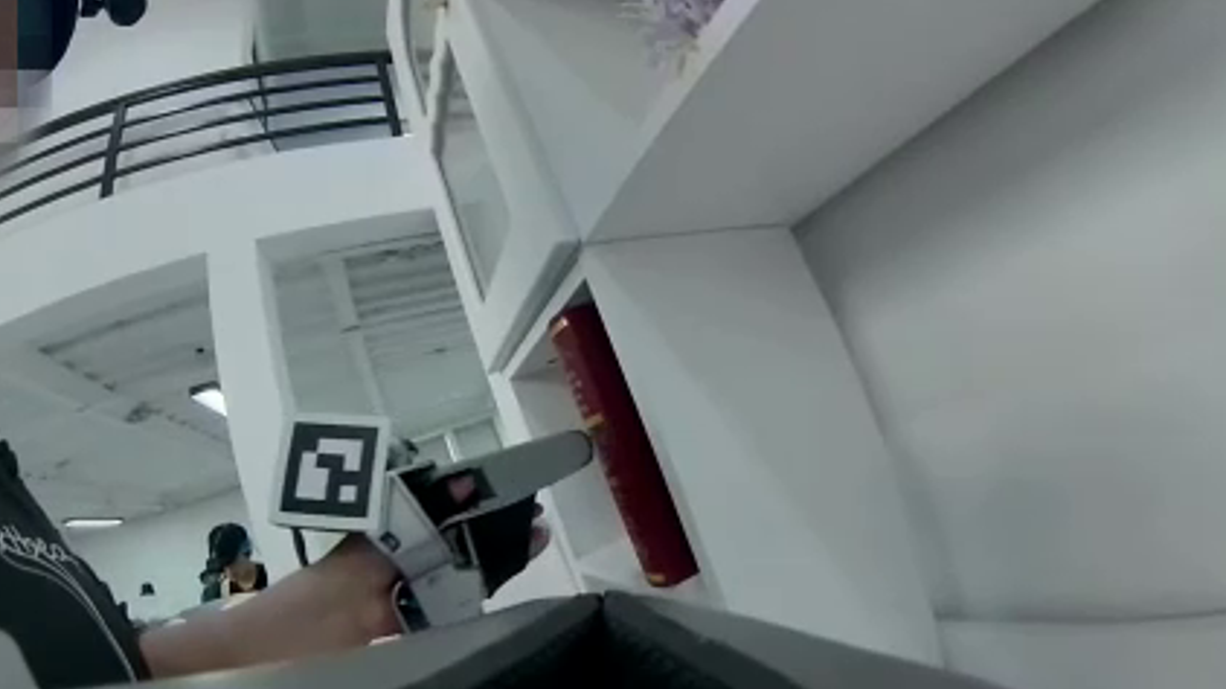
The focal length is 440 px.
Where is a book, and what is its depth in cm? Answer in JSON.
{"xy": [631, 449], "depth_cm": 31.7}
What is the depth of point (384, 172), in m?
1.708
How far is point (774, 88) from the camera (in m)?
0.186
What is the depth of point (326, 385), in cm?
286.1
